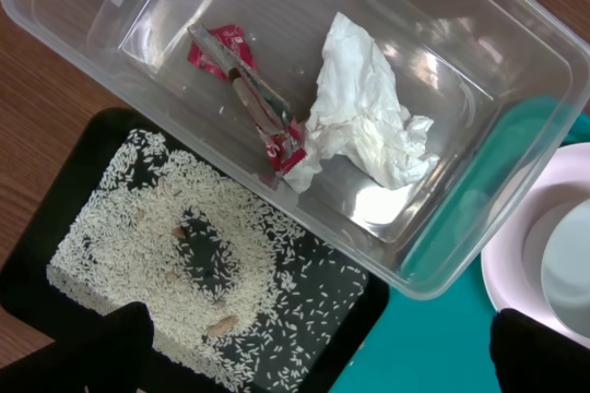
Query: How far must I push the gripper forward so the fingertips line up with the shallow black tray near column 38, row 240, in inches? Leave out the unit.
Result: 7.2
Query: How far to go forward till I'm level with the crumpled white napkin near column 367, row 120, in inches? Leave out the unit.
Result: 7.5
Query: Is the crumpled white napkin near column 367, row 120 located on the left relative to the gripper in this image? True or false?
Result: False
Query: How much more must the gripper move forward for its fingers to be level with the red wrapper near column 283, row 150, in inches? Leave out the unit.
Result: 7.5
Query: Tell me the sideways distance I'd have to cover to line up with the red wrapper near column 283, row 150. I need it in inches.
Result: left 1.2
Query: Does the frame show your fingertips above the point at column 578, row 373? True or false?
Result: True
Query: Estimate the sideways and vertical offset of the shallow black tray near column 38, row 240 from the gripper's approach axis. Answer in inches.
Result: left 9.6 / down 3.7
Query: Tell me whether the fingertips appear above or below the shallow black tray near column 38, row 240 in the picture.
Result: Below
